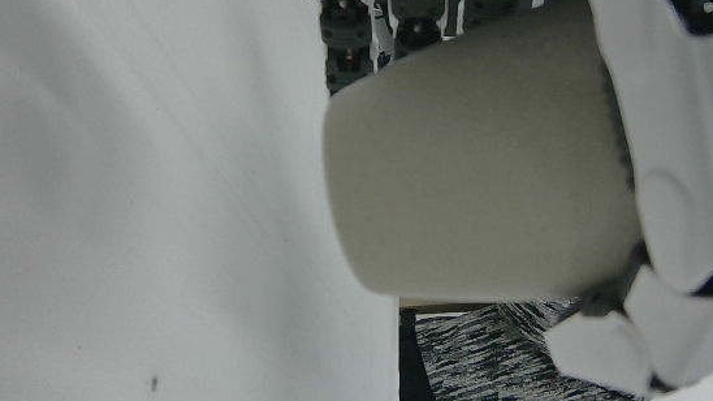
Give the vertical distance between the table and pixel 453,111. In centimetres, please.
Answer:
16.5 centimetres
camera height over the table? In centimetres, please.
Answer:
16.6 centimetres
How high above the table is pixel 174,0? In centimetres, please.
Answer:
0.0 centimetres
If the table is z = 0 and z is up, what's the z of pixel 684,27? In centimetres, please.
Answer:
19.4 centimetres
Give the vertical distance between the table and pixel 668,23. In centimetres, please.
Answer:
19.2 centimetres
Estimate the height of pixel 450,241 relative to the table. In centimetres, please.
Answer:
16.3 centimetres
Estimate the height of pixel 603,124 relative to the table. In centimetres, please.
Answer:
18.9 centimetres
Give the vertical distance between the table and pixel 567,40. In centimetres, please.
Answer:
18.5 centimetres
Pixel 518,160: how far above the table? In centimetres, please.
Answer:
17.5 centimetres
